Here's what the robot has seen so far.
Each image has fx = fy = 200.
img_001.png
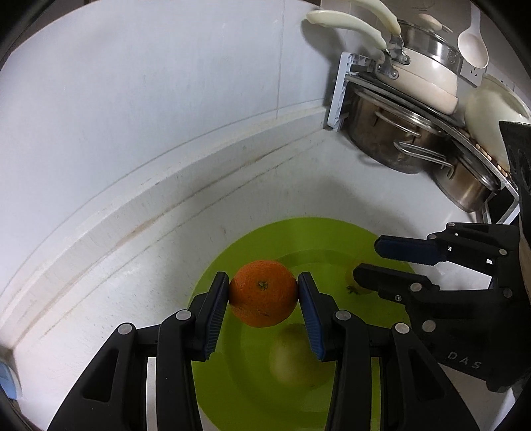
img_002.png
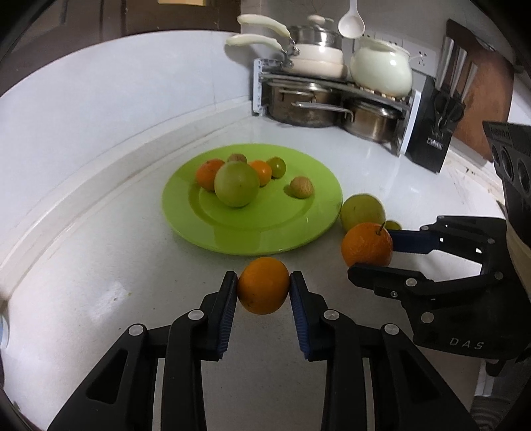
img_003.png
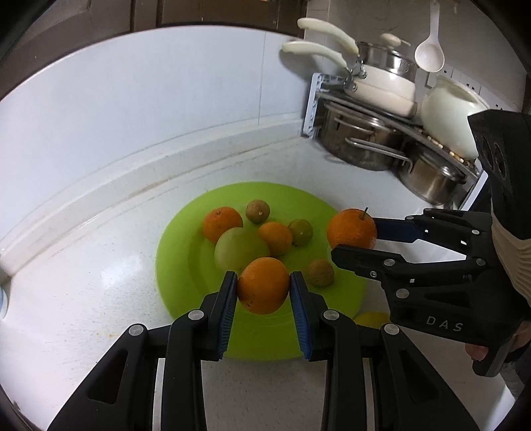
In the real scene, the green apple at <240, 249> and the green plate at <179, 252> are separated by 74 mm, point to point.
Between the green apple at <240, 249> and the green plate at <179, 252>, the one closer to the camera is the green apple.
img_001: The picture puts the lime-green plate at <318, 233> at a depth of 190 mm.
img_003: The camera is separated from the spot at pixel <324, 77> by 346 mm.
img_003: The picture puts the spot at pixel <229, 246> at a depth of 167 mm.
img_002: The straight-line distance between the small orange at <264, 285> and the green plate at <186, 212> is 140 mm.
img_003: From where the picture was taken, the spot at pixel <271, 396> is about 122 mm away.
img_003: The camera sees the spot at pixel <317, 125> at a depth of 443 mm.
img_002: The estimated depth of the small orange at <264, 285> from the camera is 106 mm.
